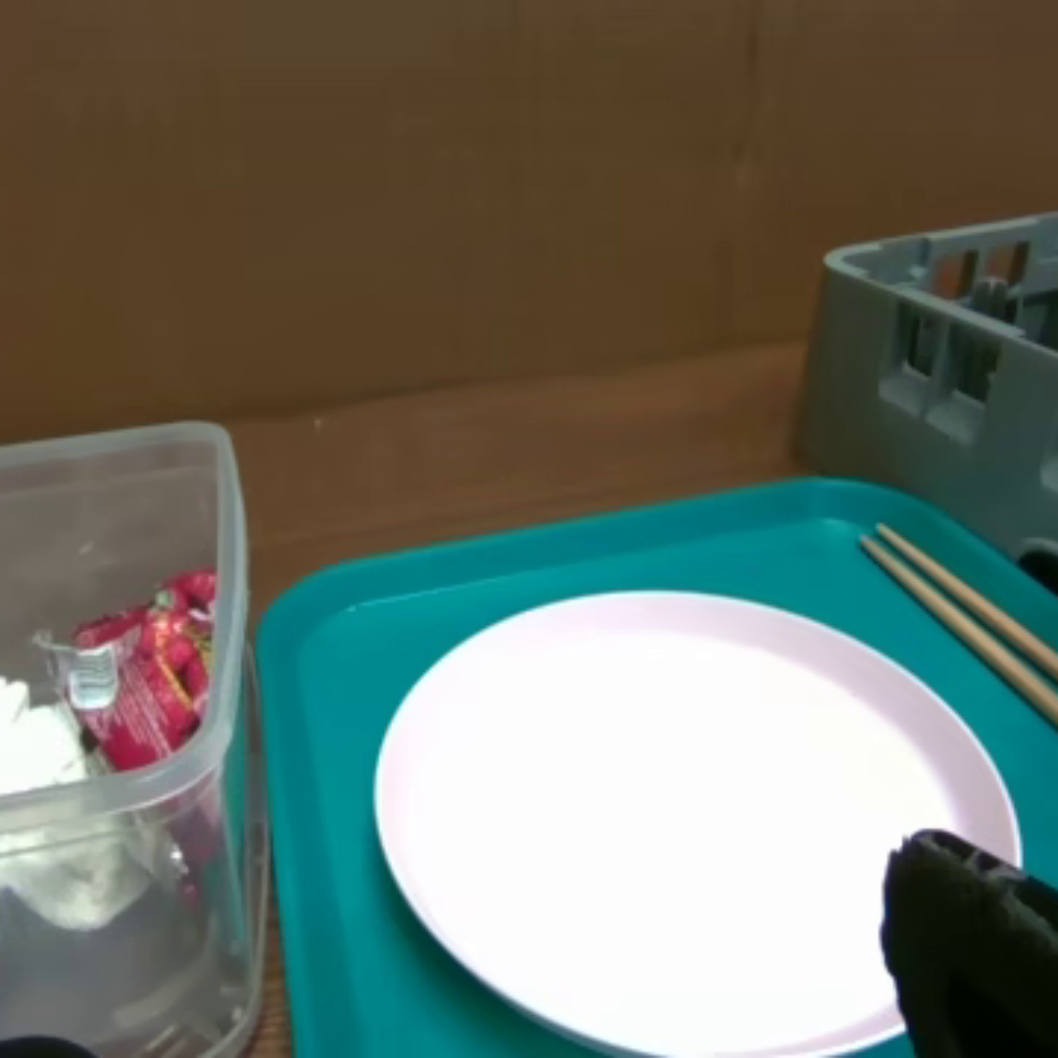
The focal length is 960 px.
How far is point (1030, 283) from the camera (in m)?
0.515
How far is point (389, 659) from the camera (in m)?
0.381
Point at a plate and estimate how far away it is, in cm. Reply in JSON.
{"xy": [671, 762], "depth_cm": 31.4}
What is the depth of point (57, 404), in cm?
59.0
